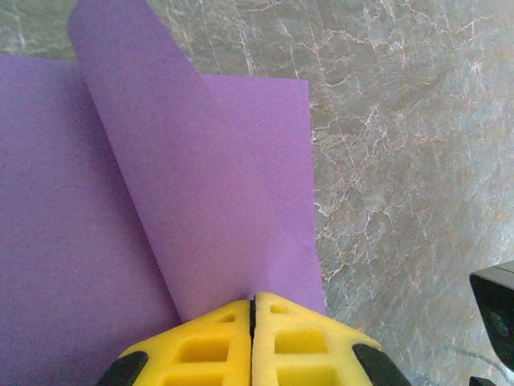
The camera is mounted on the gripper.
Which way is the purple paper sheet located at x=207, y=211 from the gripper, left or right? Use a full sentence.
For alignment with the purple paper sheet located at x=207, y=211, the direction of travel is left.
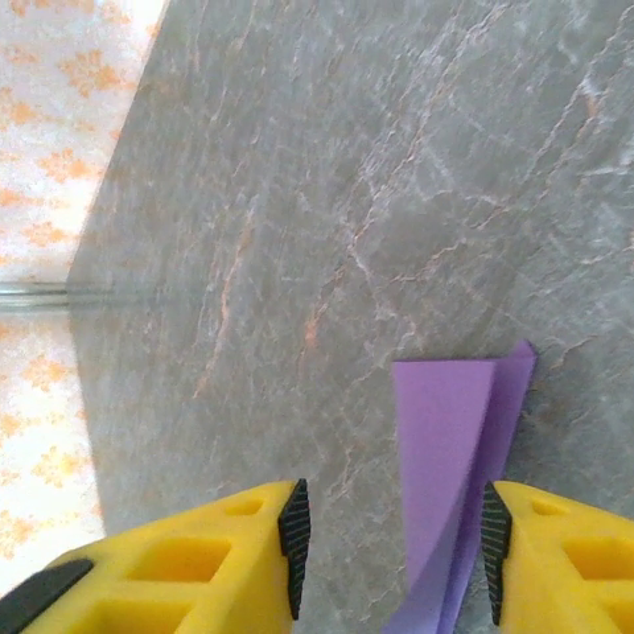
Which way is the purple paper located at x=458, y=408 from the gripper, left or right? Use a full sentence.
For alignment with the purple paper located at x=458, y=408, the direction of travel is right.
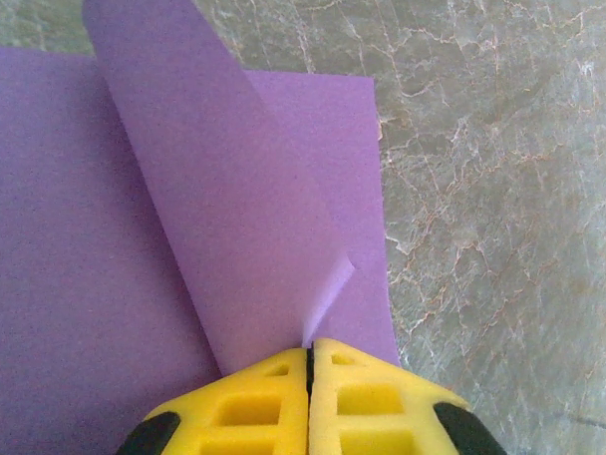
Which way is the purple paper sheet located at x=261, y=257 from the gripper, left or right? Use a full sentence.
For alignment with the purple paper sheet located at x=261, y=257, the direction of travel is left.
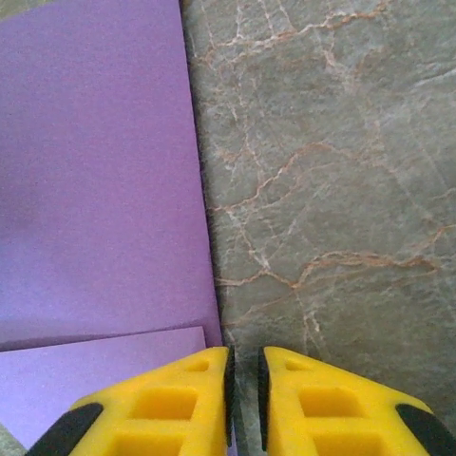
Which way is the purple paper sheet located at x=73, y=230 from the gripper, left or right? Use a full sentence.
For alignment with the purple paper sheet located at x=73, y=230, the direction of travel is left.
